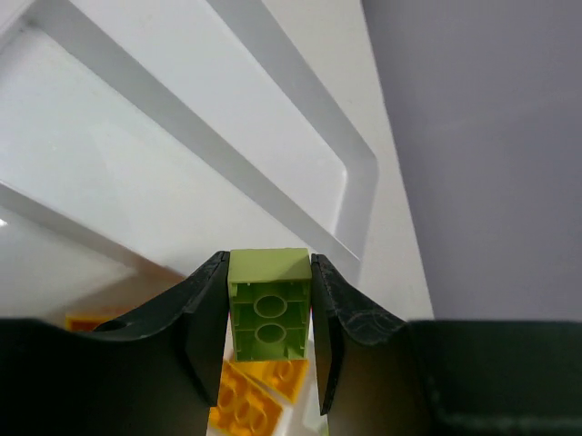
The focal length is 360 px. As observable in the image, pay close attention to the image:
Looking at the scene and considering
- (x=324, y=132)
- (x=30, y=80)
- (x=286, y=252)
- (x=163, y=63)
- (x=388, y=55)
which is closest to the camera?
(x=286, y=252)

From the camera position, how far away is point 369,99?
0.421 metres

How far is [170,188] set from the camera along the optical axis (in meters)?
0.208

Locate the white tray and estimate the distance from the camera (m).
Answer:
[274, 194], 0.250 m

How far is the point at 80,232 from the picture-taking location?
15.9 centimetres

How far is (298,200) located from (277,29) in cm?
12.9

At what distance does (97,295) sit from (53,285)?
0.067 feet

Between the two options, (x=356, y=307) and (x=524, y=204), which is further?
(x=524, y=204)

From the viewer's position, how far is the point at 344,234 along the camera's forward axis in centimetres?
32.8

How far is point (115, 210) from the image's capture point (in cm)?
18.2

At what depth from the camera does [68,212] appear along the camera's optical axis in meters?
0.166

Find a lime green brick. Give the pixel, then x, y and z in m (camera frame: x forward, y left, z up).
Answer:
(268, 309), at (0.138, 0.006, -0.034)

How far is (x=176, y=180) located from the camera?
0.696 feet

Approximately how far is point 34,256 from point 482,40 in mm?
502

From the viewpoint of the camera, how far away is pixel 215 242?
9.05 inches

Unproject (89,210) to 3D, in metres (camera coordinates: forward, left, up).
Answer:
(0.173, 0.095, 0.005)

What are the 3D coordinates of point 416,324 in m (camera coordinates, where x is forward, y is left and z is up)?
(0.036, -0.013, -0.011)

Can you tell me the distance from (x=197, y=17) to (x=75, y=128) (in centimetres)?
11.7

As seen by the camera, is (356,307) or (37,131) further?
(37,131)
